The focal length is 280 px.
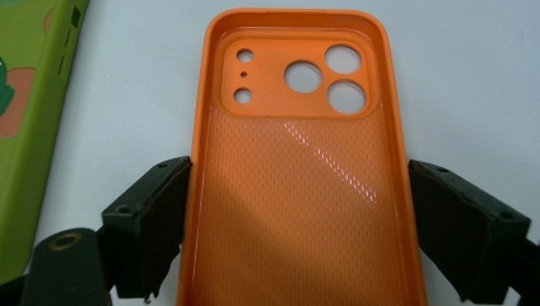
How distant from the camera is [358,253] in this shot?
8.3 cm

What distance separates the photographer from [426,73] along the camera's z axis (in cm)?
12.2

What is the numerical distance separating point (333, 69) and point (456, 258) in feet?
0.242

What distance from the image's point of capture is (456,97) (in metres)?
0.118

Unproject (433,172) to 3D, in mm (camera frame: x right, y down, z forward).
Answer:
(46, 6, 77)

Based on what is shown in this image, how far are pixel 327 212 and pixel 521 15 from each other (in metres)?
0.141

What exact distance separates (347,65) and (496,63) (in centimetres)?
7.3

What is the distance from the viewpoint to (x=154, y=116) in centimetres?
11.5

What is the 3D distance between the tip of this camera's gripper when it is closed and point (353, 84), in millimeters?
43

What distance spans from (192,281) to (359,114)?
0.077 metres

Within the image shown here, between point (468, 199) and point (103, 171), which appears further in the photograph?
point (103, 171)

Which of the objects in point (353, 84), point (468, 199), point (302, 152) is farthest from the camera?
point (353, 84)

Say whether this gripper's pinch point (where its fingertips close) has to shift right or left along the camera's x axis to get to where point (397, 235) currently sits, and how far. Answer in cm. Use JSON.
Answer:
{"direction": "right", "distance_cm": 3.0}

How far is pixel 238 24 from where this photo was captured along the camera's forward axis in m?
0.107

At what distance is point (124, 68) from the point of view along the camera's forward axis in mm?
124

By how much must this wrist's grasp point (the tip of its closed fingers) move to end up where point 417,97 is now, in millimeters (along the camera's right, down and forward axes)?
(54, -30, 5)

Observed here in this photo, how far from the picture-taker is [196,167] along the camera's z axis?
87 mm

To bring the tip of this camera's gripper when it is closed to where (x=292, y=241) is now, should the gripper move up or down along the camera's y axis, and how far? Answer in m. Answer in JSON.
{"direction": "down", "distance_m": 0.020}

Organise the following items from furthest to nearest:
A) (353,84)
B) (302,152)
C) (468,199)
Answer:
(353,84), (302,152), (468,199)

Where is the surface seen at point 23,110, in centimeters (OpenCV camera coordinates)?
(-9.3, -1.6, 10.4)

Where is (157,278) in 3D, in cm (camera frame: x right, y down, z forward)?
(-2.7, 3.0, 6.6)

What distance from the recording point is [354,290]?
8.0 cm

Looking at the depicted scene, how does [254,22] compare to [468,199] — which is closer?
[468,199]

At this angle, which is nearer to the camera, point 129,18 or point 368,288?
point 368,288

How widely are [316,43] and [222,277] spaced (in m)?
0.090

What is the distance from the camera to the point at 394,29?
13.1 centimetres
